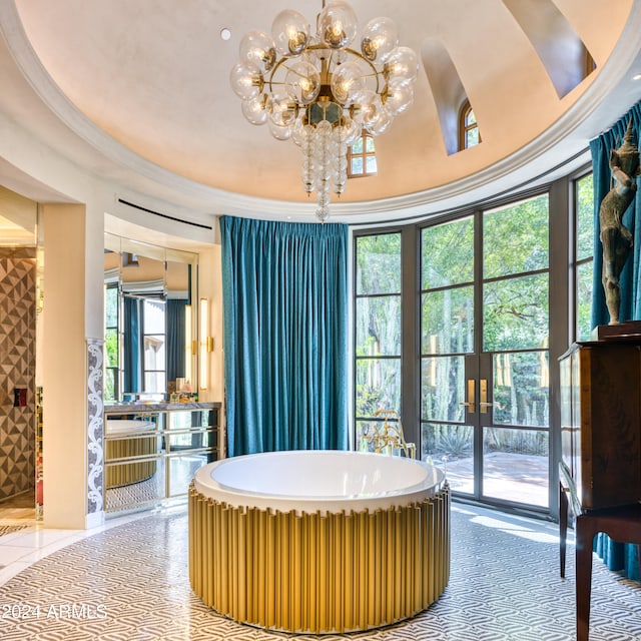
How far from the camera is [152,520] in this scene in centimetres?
439

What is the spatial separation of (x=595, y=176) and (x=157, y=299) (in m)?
3.81

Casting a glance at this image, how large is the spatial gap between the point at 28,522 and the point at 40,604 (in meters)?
1.68

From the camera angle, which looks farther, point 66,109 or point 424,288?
point 424,288

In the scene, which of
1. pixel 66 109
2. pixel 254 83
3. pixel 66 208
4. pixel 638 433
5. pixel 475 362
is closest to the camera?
pixel 638 433

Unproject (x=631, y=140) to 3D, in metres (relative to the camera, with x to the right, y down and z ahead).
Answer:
(1.50, -0.87, 2.68)

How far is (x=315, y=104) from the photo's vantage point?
2754 mm

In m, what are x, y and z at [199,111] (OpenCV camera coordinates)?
(-1.03, -1.78, 4.72)

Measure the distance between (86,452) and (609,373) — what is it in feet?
11.6

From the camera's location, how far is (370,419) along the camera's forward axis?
5.64 m

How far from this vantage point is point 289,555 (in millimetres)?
2455

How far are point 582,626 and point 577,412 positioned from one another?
81 cm

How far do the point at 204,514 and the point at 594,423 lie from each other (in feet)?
6.02

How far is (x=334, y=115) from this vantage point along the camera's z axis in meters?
2.78

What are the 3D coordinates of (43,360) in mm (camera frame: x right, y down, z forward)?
(-2070, 296, 4148)

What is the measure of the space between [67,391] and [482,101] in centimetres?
392

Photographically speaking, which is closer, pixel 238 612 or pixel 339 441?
pixel 238 612

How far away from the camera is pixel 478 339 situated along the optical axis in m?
4.91

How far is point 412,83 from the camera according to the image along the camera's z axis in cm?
281

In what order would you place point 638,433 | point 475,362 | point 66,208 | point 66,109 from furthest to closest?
point 475,362 → point 66,208 → point 66,109 → point 638,433

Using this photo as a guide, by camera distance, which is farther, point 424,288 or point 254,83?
point 424,288

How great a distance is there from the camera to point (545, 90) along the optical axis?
155 inches

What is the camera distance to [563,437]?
3076 mm
